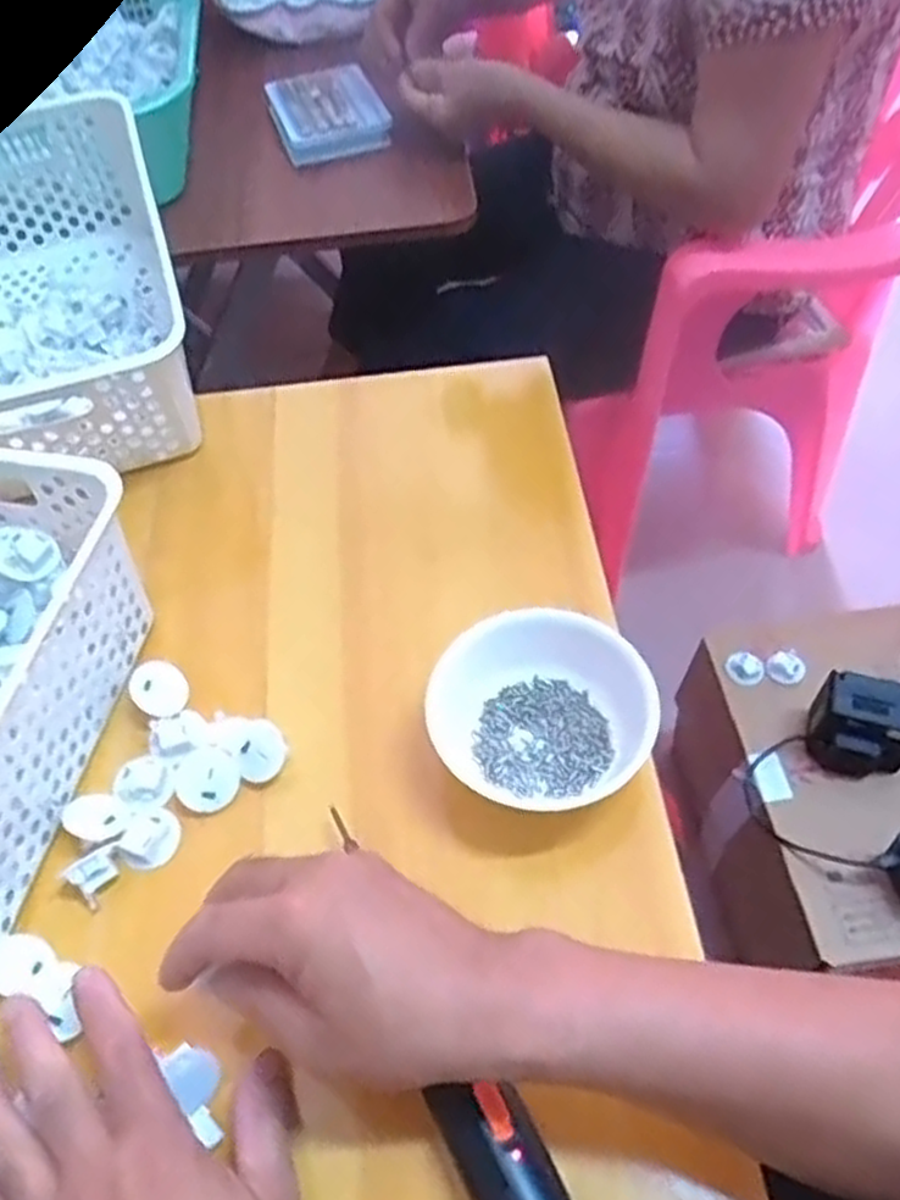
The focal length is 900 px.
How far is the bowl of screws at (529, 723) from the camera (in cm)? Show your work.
Endpoints: (423, 709), (660, 709)
Real span ≈ 12.8 cm
Span in pixels = 660 − 423 = 237 px
Depth = focal length × real span / span in pixels = 900 × 12.8 / 237 = 48.6 cm
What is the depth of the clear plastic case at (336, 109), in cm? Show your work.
Endpoints: (275, 128), (384, 103)
Real span ≈ 10.9 cm
Span in pixels = √((384 − 275)² + (128 − 103)²) = 112 px
Depth = focal length × real span / span in pixels = 900 × 10.9 / 112 = 87.6 cm
